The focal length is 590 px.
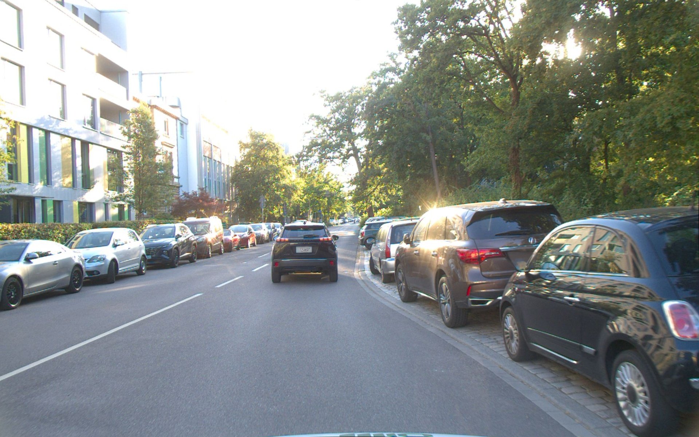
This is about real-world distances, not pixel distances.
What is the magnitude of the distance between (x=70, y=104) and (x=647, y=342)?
37.6 metres

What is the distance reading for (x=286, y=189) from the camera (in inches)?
2928

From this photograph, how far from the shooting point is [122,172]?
39340 millimetres

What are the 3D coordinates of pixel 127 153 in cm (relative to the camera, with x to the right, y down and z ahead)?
(-1539, -394, 3975)

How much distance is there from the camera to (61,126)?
3481cm

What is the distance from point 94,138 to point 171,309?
32003 mm

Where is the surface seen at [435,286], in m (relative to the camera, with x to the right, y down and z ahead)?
(1.26, 1.08, 9.30)

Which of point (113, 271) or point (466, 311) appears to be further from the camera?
point (113, 271)

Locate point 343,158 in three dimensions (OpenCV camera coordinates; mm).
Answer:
(-1535, -6997, 77128)

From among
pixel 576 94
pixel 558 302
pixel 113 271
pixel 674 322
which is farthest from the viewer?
pixel 113 271

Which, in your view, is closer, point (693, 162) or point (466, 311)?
point (466, 311)

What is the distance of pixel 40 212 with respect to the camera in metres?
32.3

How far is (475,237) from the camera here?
782 cm

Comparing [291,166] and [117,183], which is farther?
[291,166]

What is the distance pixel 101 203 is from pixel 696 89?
125 feet

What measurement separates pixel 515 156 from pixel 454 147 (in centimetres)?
1975

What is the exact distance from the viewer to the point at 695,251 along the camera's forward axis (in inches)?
155

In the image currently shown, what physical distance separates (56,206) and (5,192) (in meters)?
11.7

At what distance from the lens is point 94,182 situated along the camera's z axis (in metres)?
39.0

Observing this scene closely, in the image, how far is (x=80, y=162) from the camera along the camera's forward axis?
1462 inches

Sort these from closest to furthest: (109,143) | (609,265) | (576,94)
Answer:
(609,265)
(576,94)
(109,143)

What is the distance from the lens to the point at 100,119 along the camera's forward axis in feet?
131

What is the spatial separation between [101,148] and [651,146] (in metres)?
37.5
